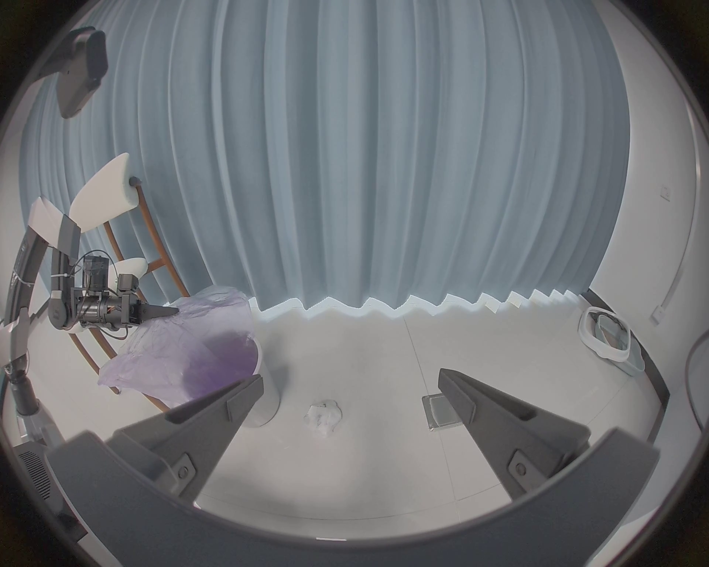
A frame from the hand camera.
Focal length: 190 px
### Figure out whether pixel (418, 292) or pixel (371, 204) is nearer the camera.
Pixel (371, 204).

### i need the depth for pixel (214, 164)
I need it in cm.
~54.6 cm.

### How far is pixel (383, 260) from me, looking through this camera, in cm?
~77.1 cm.

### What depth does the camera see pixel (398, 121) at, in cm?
~47.8 cm.

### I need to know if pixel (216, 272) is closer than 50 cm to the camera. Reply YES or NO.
NO.

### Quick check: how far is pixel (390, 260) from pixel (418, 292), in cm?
~23.1 cm.

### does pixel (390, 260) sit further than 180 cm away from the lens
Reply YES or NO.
NO.

